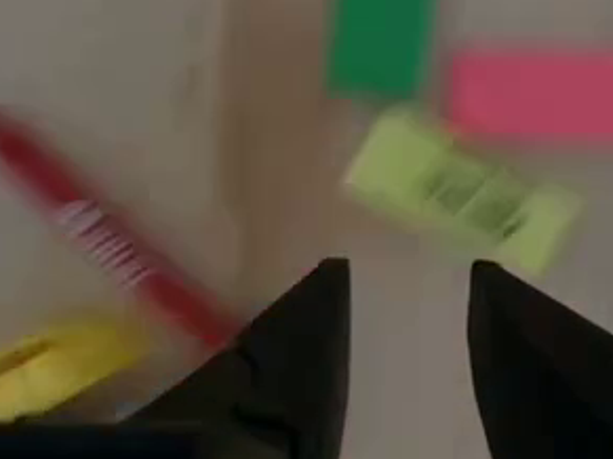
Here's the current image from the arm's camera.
From this vantage point, how far off is point 548,413? In cm, please. Answer in JSON. -> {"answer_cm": 7.3}
From this vantage point, how far off is point 78,420? In cm, please. Answer in JSON. -> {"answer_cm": 16.5}
From this vantage point, how far off is point 173,131? In cm, please. Answer in JSON. -> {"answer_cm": 14.7}
From this vantage point, how far off is point 323,316? In cm, please. Answer in JSON. -> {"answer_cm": 8.4}
